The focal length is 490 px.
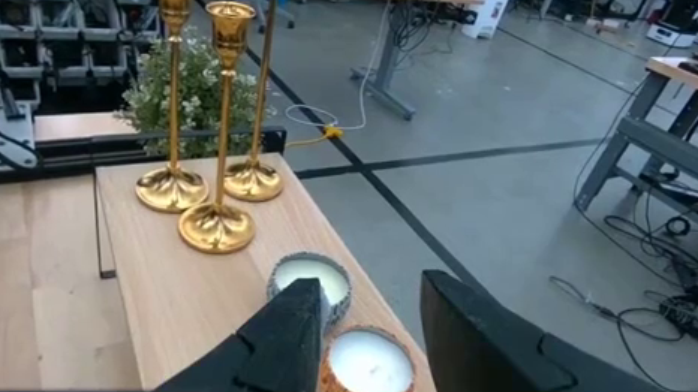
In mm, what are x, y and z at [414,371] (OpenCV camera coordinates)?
(41, 113, 309)

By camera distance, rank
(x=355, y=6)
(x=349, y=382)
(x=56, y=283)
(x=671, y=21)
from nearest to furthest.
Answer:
(x=349, y=382), (x=56, y=283), (x=355, y=6), (x=671, y=21)

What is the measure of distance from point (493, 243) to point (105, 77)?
1972 millimetres

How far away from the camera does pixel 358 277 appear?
41.3cm

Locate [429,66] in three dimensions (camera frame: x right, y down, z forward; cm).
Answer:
(67.9, -110.7, 420.9)

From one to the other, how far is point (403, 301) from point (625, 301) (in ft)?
3.352

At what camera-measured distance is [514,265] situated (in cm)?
214.6

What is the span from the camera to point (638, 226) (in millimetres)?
2664

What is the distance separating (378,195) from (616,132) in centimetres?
124.8

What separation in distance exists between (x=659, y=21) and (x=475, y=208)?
5.393 m

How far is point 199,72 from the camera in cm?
57.0

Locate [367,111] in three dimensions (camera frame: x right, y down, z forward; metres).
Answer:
(0.117, -0.551, 3.191)

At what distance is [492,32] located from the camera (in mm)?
5359

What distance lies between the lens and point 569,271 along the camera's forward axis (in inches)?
86.87

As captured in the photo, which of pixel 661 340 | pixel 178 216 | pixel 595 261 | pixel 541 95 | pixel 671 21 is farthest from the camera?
pixel 671 21

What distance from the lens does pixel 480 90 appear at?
3992mm

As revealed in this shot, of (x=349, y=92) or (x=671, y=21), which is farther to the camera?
(x=671, y=21)

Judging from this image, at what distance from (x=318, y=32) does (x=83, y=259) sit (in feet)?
13.758

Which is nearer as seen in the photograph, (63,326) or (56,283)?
(63,326)

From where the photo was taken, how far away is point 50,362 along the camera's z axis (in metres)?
0.439

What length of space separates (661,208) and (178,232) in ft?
10.222

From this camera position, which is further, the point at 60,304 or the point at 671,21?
the point at 671,21

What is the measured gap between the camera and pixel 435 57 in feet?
14.742
